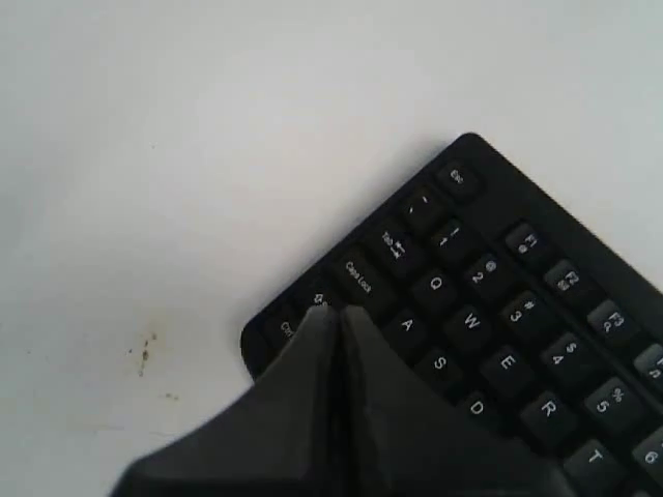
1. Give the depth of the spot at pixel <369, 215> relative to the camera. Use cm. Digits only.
21.9
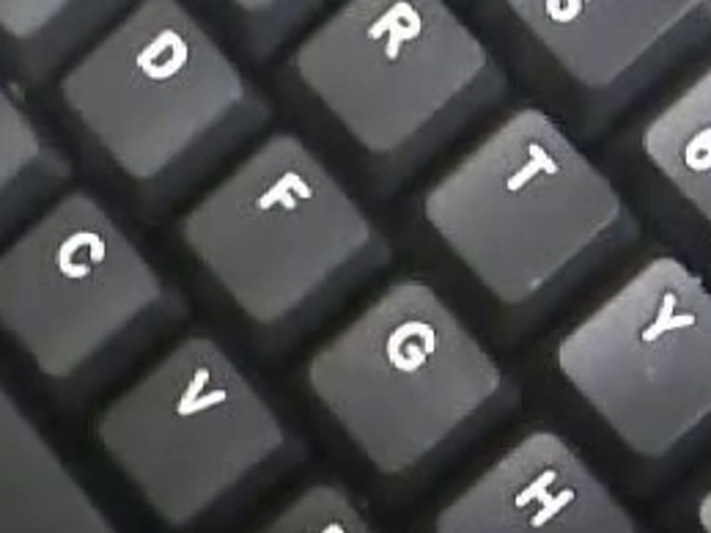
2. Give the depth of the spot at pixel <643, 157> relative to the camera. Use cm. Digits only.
12.5
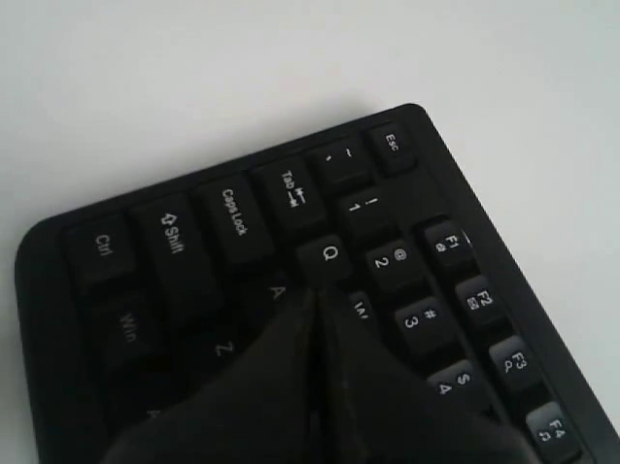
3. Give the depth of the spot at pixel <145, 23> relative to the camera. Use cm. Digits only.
19.0
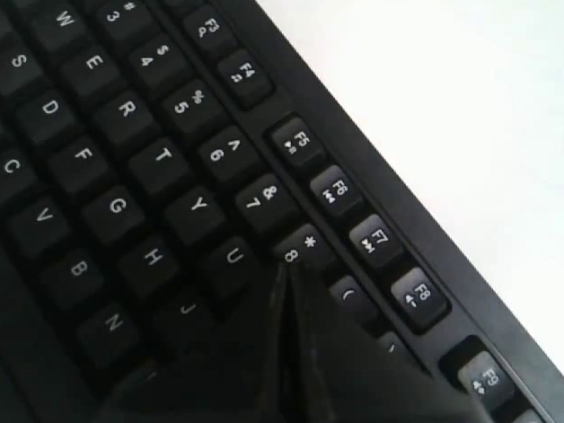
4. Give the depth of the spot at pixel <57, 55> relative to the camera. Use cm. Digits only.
13.9
